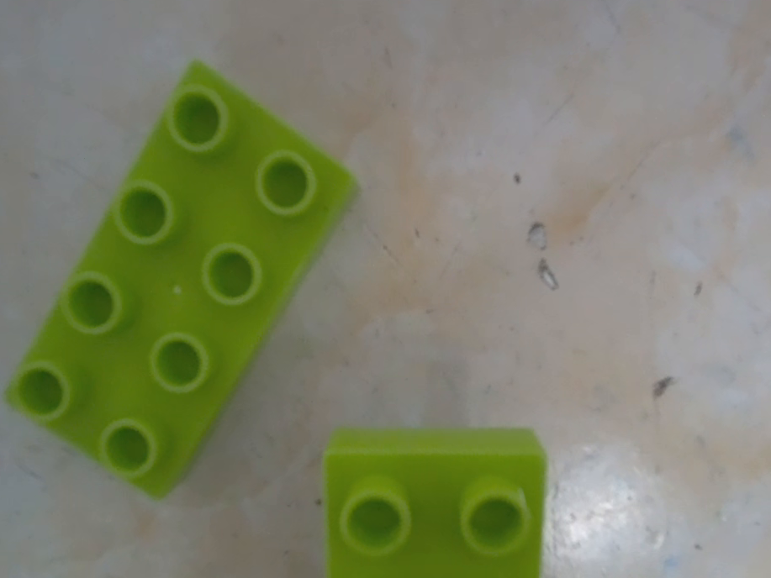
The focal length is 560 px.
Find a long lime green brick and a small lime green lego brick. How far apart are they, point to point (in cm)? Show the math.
Long lime green brick: at (232, 196), depth: about 8.9 cm
Small lime green lego brick: at (434, 496), depth: about 7.3 cm
Gap across the image: about 5.1 cm
Depth gap = 8.9 - 7.3 = 1.6 cm
Straight-line distance = sqrt(gap across the image^2 + depth gap^2) = sqrt(5.1^2 + 1.6^2) = 5.3 cm
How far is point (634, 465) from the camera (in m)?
0.107
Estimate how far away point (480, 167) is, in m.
0.099
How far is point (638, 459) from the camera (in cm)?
10.7
